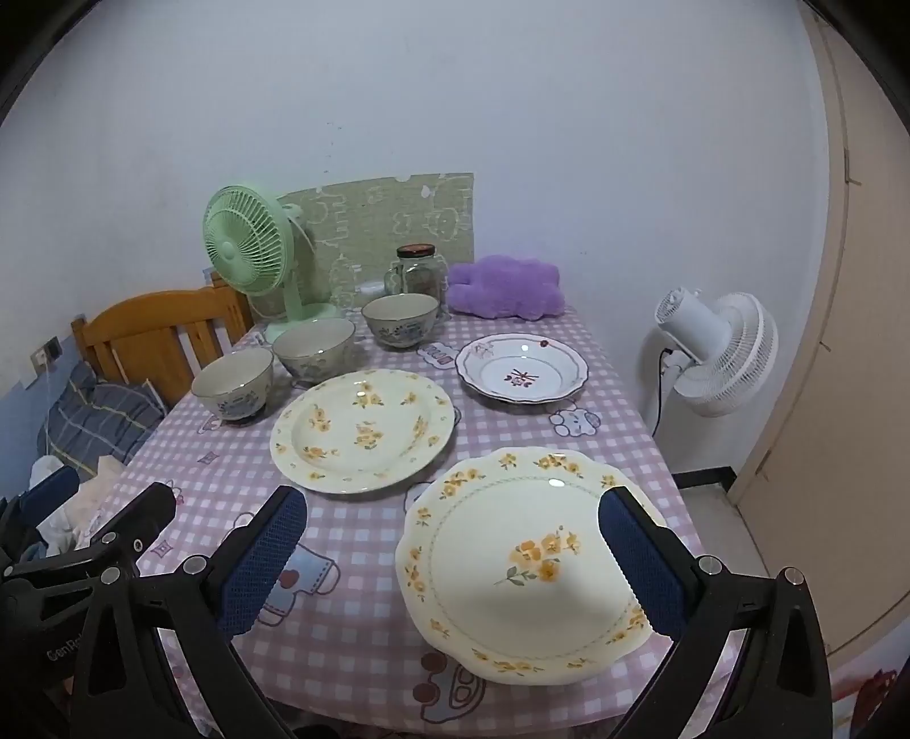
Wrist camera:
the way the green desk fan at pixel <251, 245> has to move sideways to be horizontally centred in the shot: right.
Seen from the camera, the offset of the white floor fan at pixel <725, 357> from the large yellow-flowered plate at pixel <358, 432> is 64.3cm to the right, 11.2cm up and 13.5cm forward.
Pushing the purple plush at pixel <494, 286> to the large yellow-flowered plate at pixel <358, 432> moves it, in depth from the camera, closer
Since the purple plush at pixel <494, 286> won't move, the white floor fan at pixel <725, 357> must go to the left in the image to meet it.
